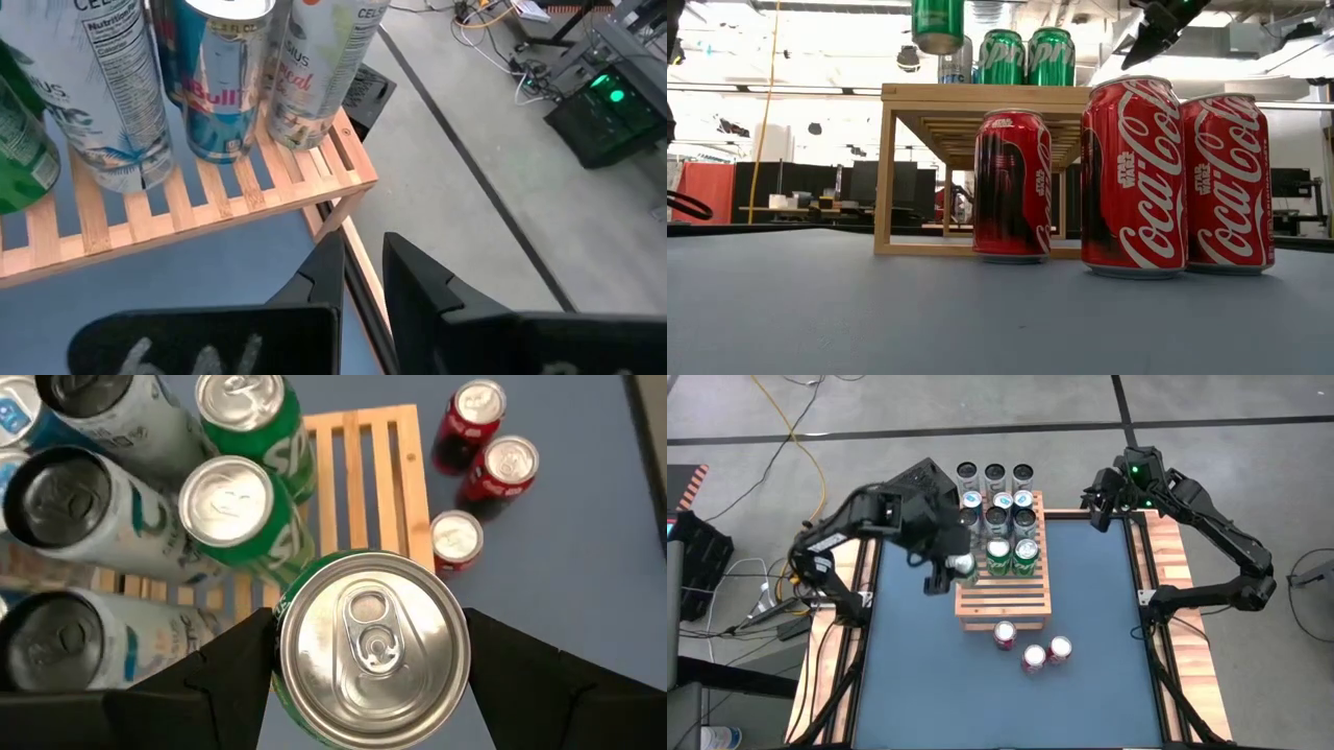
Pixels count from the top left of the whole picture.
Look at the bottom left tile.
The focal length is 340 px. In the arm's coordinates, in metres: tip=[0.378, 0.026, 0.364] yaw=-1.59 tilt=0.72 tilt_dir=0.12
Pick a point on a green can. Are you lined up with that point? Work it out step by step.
Green can: pixel (372, 651)
Going straight down, the gripper lands at: (367, 625)
Offset right in the picture ~ 0.001 m
Offset up in the picture ~ -0.011 m
Picture right, in the arm's axes = (cos(yaw), sin(yaw)) = (cos(-1.59), sin(-1.59)) = (-0.019, -1.000)
Picture up, in the arm's axes = (-sin(yaw), cos(yaw)) = (1.000, -0.019)
Move = offset right * picture right + offset up * picture up = 0.001 * (-0.019, -1.000) + (-0.011) * (1.000, -0.019) = (-0.011, -0.001) m
Target = tip + move = (0.378, 0.026) + (-0.011, -0.001) = (0.367, 0.025) m
Length of the move = sqrt((-0.011)**2 + (-0.001)**2) = 0.011 m
Lined up (within 0.02 m)? 0.011 < 0.02, so yes
